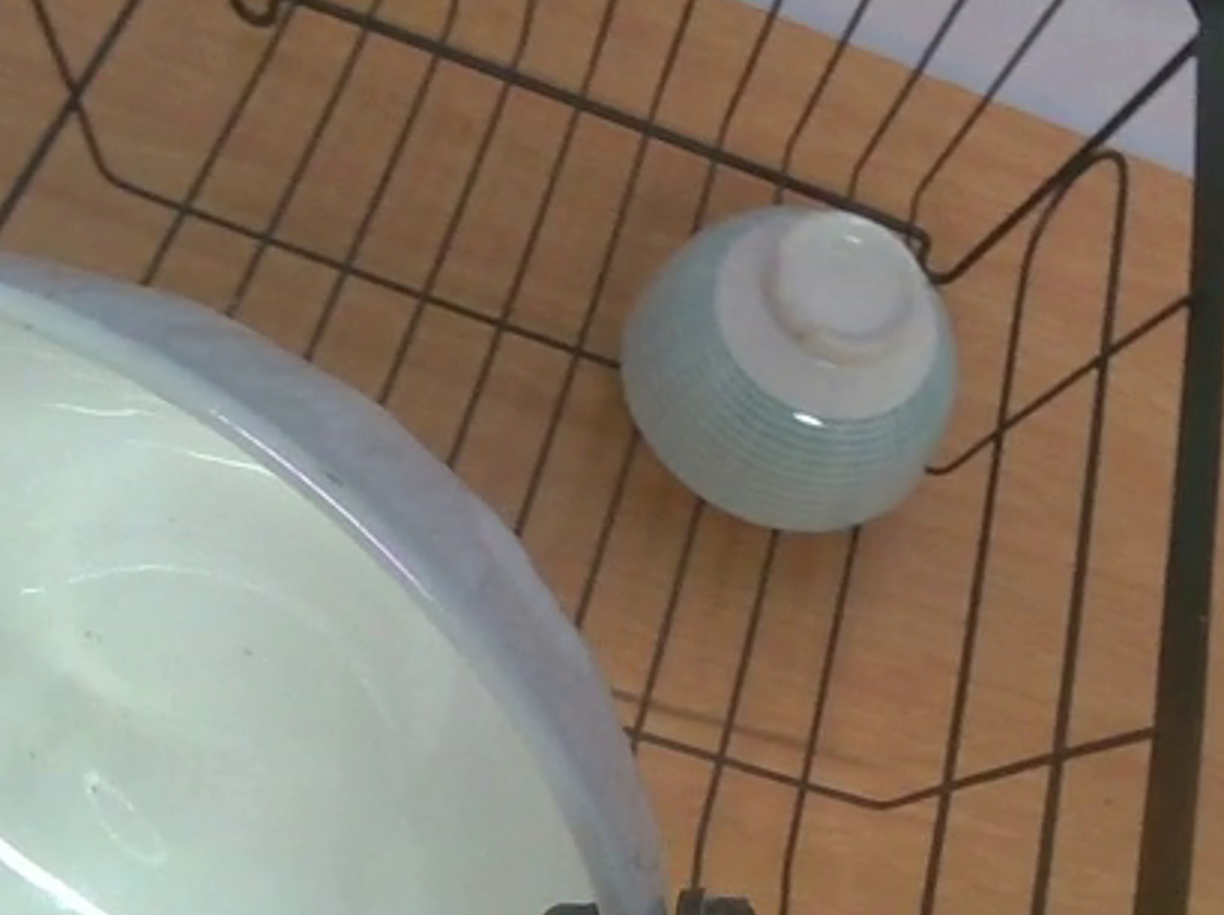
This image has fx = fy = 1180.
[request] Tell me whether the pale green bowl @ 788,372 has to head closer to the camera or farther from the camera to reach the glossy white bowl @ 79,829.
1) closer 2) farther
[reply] 1) closer
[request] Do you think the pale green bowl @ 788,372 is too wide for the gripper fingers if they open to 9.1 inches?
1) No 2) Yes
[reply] 1) No
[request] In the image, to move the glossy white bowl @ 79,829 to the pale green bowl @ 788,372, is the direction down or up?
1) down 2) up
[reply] 2) up
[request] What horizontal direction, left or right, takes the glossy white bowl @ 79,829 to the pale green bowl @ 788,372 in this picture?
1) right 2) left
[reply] 1) right
